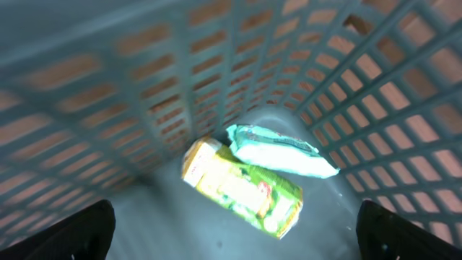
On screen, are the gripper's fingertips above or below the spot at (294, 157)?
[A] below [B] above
[A]
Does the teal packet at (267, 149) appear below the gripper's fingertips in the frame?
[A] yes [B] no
[B]
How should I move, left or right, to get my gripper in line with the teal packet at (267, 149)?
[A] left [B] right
[B]
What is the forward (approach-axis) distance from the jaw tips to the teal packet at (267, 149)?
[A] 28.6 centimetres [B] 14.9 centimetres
[B]
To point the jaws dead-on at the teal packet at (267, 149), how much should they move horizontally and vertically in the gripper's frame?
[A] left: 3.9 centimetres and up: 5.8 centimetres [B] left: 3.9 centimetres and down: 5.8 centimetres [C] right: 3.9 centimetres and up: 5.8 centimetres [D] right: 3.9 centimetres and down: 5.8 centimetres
[D]
